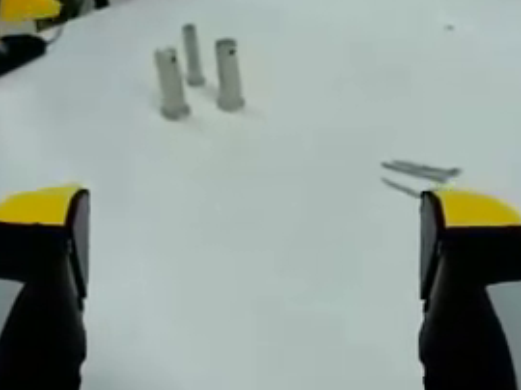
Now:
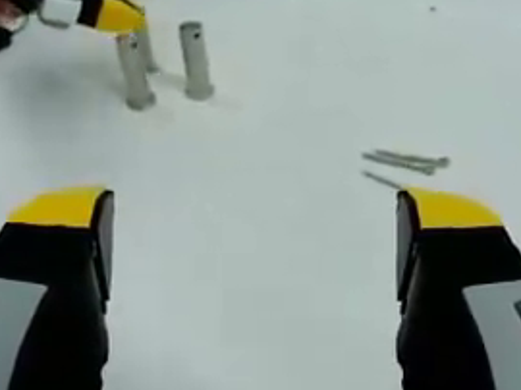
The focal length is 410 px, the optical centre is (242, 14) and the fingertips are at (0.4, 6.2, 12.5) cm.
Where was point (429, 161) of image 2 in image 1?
[441, 171]
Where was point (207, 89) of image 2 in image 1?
[238, 102]
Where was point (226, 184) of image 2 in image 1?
[255, 188]
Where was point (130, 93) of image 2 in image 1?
[165, 104]
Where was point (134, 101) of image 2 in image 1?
[169, 111]
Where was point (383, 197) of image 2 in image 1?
[400, 203]
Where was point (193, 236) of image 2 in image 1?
[224, 235]
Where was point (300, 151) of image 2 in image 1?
[324, 160]
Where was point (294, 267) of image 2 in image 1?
[318, 264]
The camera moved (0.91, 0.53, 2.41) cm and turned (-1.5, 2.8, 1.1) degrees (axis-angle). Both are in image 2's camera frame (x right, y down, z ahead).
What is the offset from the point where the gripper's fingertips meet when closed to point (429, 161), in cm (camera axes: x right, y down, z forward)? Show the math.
In image 1: (441, 171)
Lens distortion: too large to triangulate
Depth by eye: about 25.0 cm
Right of the camera: about 12.9 cm
Down from the camera: about 10.2 cm
From the fingertips = (right, down, depth) - fingertips = (12.9, 10.2, 25.0) - (0.4, 6.2, 12.5) = (12.5, 4.0, 12.5) cm
Would the fingertips close on that exact spot? no
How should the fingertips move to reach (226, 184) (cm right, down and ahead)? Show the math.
In image 1: (255, 188)
Lens distortion: too large to triangulate
Depth by eye: about 25.2 cm
Right of the camera: about -1.0 cm
Down from the camera: about 11.1 cm
From the fingertips = (right, down, depth) - fingertips = (-1.0, 11.1, 25.2) - (0.4, 6.2, 12.5) = (-1.4, 4.9, 12.7) cm
Would the fingertips close on that exact spot? no
